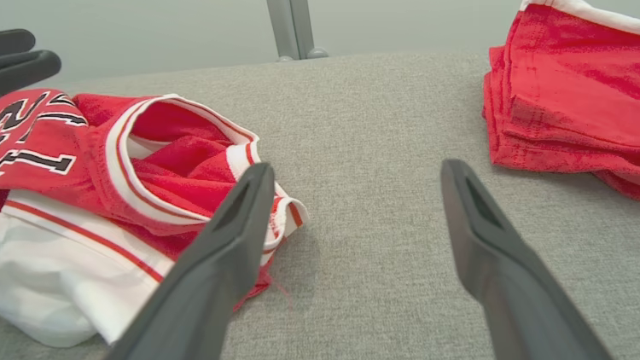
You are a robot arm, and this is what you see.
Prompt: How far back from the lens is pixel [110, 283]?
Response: 8.2 inches.

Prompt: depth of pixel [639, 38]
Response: 11.0 inches.

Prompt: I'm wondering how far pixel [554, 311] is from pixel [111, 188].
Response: 8.2 inches.

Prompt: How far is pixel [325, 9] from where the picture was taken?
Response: 27.5 inches.

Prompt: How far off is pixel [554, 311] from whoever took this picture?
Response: 2.6 inches.

